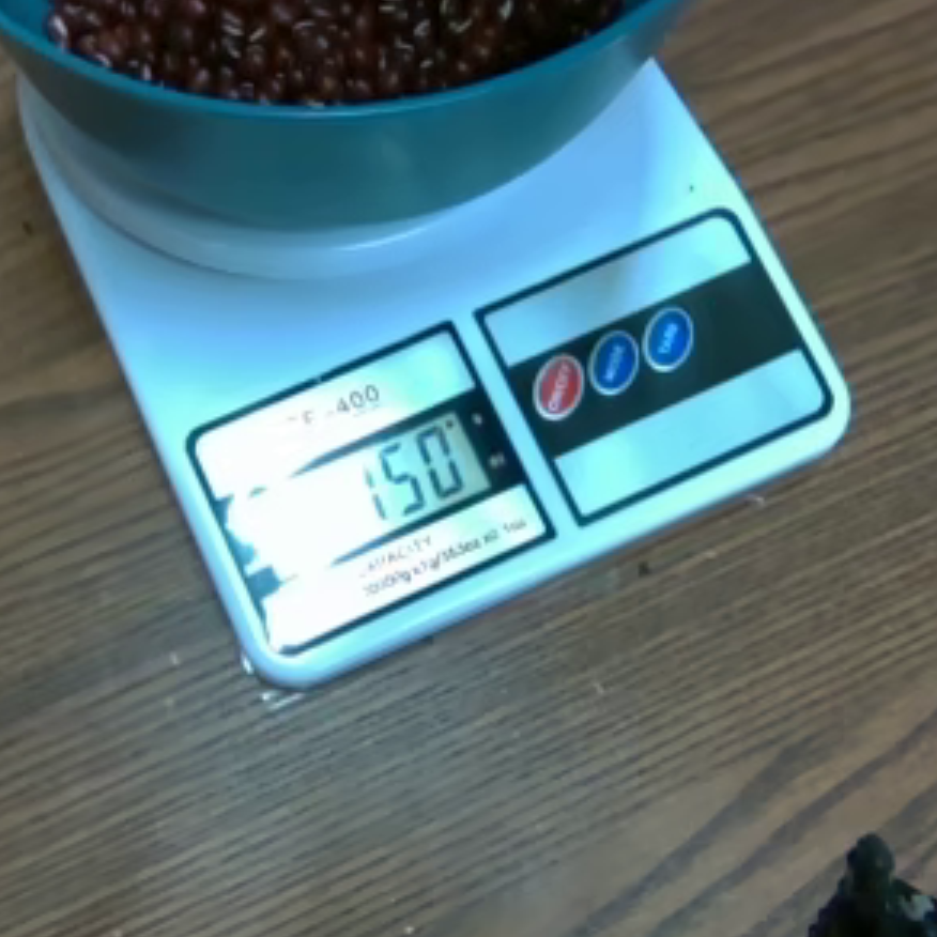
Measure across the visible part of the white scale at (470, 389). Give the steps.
Real size ≈ 15.1 cm
Edges: (135, 400), (714, 154)
Apparent size = √((714 - 135)² + (400 - 154)²) = 629 px
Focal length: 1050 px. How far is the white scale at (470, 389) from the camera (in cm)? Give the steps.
Distance = focal length · real size / apparent size = 1050 · 15.1 / 629 = 25.2 cm
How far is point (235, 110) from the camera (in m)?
0.163
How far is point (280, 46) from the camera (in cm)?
21.8
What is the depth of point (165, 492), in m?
0.254
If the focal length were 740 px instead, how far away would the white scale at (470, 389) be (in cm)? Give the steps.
Distance = focal length · real size / apparent size = 740 · 15.1 / 629 = 17.8 cm
